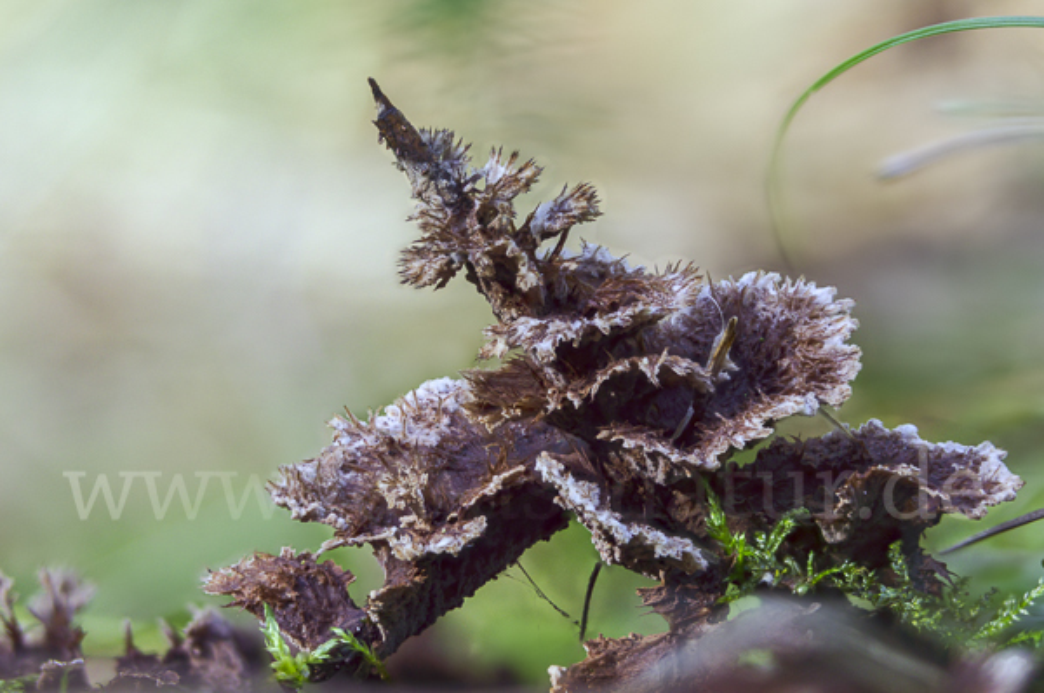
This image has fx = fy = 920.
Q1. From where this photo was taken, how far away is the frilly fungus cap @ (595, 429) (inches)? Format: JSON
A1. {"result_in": 2.8}

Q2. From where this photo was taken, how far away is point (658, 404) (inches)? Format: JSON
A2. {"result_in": 2.8}

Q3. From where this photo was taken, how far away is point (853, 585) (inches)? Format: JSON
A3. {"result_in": 2.8}

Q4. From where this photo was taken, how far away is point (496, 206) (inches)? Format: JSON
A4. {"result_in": 2.7}

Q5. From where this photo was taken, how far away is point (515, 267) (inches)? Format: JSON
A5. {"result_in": 2.7}

